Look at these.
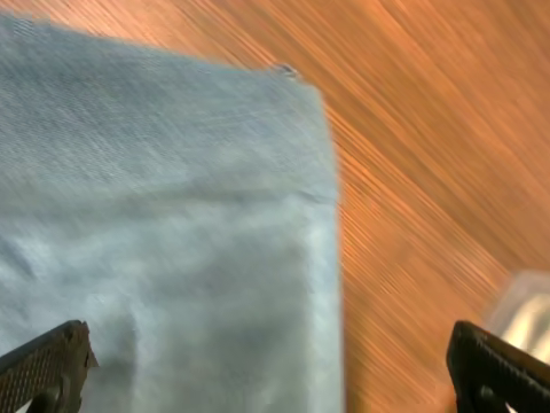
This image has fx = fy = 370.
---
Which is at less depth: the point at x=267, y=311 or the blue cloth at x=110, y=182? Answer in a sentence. The blue cloth at x=110, y=182 is closest.
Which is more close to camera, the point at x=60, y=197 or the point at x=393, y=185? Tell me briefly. Closer: the point at x=60, y=197
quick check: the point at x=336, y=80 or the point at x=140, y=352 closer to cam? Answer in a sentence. The point at x=140, y=352 is the nearer one.
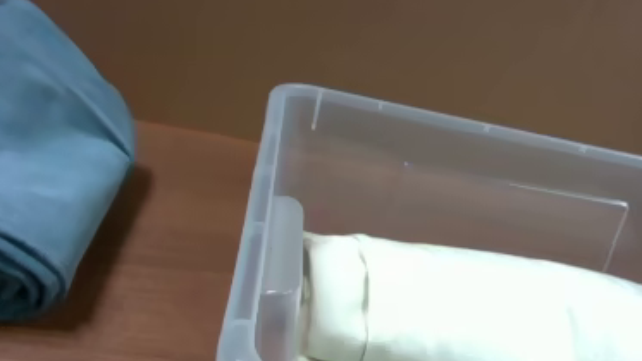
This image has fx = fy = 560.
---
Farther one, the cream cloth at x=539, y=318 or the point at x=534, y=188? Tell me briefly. The point at x=534, y=188, by depth.
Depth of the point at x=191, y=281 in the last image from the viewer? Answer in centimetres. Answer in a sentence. Its depth is about 38.9 centimeters.
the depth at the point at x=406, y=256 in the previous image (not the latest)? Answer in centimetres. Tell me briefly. Close to 24.0 centimeters.
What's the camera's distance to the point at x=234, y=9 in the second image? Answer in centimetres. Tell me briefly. 55.9 centimeters from the camera.
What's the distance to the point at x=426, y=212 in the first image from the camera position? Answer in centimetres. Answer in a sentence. The point at x=426, y=212 in the first image sits about 24.3 centimeters away.
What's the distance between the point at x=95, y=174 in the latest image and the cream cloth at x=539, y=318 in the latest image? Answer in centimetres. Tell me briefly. ~30.7 centimeters
